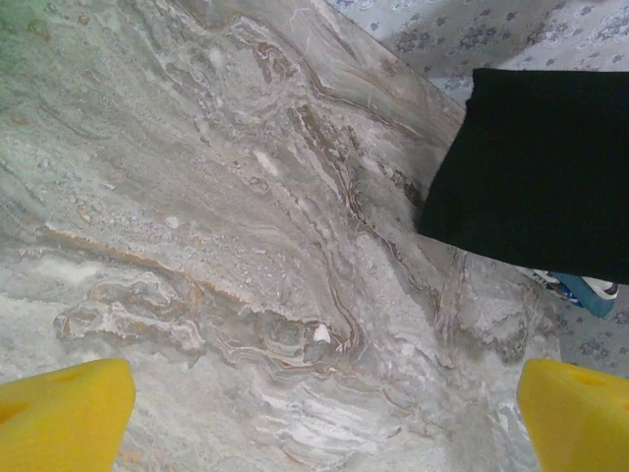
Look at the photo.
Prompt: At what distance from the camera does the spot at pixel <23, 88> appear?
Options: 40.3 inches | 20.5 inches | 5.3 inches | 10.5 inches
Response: 10.5 inches

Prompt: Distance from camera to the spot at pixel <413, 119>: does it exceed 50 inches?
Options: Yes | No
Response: No

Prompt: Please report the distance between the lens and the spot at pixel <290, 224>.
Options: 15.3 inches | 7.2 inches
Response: 15.3 inches

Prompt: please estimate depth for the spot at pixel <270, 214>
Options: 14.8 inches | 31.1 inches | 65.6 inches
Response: 14.8 inches

